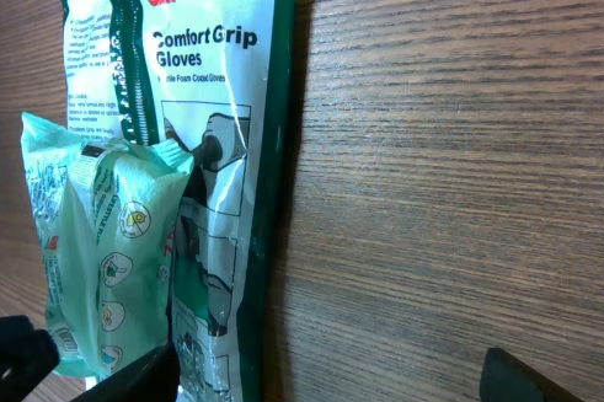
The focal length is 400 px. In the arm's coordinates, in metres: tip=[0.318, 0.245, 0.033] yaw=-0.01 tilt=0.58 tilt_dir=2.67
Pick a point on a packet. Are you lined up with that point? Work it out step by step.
Packet: pixel (105, 188)
Going straight down, the gripper lands at: (398, 304)
Error right in the picture ~ -0.095 m
Error up in the picture ~ 0.037 m
Picture right, in the arm's axes = (cos(yaw), sin(yaw)) = (cos(-0.01), sin(-0.01)) = (1.000, -0.010)
Picture up, in the arm's axes = (-sin(yaw), cos(yaw)) = (0.010, 1.000)
Move = error right * picture right + error up * picture up = -0.095 * (1.000, -0.010) + 0.037 * (0.010, 1.000) = (-0.095, 0.038) m
Target = tip + move = (0.318, 0.245) + (-0.095, 0.038) = (0.223, 0.283) m
Distance to move = sqrt((-0.095)**2 + 0.038**2) = 0.102 m
Lined up (within 0.02 m)? 0.102 >= 0.02, so no
